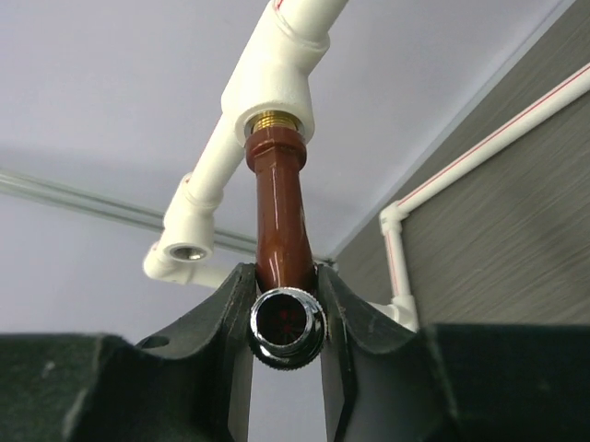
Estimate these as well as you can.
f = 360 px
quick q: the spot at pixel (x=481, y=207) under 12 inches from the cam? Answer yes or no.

No.

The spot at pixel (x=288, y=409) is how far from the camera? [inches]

About 23.4 inches from the camera.

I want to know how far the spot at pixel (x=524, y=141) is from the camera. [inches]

Around 18.3 inches.

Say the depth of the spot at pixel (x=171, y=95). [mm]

The spot at pixel (x=171, y=95) sits about 537 millimeters away.

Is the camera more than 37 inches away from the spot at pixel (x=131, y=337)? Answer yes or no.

No.

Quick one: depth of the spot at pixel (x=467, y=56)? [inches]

I'd say 21.2 inches.

